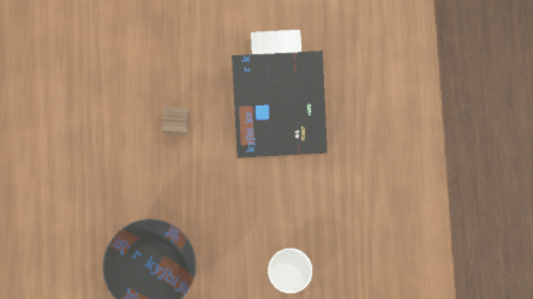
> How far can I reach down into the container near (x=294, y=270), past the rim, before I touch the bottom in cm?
2.6 centimeters
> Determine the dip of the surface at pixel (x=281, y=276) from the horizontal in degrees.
0 degrees
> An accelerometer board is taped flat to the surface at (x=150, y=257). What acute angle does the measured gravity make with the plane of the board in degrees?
90 degrees
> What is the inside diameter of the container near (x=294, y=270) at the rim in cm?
5.0 centimeters
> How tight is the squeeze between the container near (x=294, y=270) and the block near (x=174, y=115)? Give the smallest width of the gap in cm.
18.2 centimeters
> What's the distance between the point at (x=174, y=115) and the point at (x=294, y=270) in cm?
23.9 centimeters
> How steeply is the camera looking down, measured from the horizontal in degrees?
81 degrees
